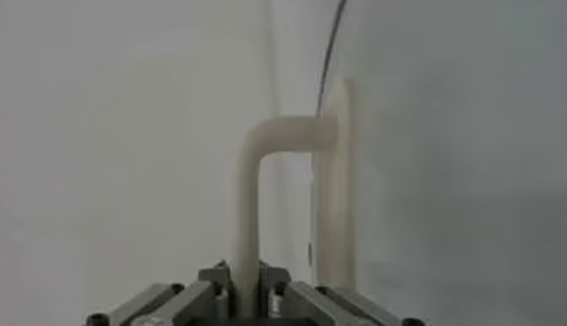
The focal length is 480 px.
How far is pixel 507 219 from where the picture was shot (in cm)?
21.8

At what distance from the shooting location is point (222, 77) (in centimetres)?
55.3

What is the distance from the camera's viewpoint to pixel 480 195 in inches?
9.27

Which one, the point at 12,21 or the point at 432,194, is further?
the point at 12,21

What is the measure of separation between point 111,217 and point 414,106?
36.5 cm

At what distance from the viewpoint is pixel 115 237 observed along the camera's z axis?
51.5 cm

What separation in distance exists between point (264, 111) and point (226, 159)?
7.1 cm

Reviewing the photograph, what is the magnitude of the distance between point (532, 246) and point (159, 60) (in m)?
0.442

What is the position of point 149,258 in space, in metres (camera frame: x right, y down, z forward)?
(-0.150, 0.106, 0.520)

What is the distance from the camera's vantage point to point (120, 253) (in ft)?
1.688

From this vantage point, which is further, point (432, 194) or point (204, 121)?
point (204, 121)

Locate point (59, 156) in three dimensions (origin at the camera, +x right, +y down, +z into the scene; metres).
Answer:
(-0.252, -0.007, 0.510)

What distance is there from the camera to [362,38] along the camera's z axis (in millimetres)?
343

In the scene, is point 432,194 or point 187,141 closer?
point 432,194

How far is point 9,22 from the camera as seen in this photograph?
51.1 cm

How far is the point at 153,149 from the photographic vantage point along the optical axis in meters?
0.532

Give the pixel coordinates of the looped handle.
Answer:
(268,197)

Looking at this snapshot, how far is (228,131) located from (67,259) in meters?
0.228
